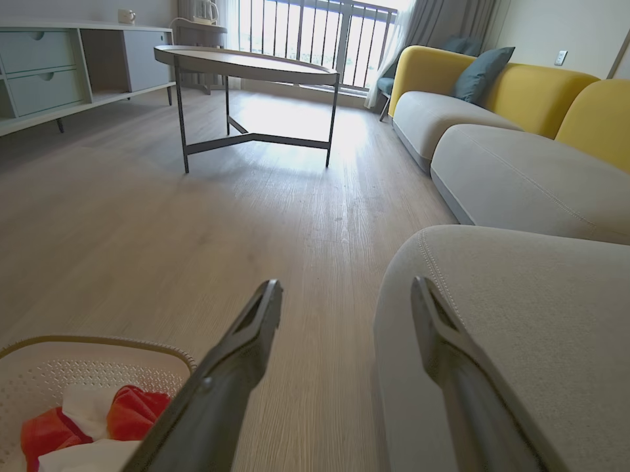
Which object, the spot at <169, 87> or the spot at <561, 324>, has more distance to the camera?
spot at <169, 87>
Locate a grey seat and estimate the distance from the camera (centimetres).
<581, 327>, 31 centimetres
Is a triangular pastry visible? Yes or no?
no
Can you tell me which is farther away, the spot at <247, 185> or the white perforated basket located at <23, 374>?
spot at <247, 185>
